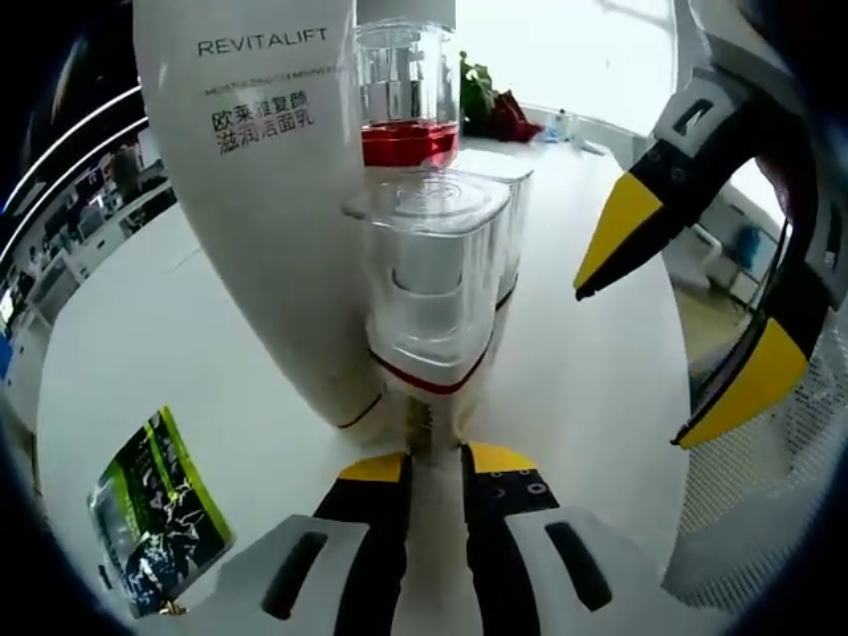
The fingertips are 16 mm off the table.
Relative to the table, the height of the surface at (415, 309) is 101 mm.
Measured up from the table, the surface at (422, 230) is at 117 mm.
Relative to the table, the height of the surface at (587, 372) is 0 mm.
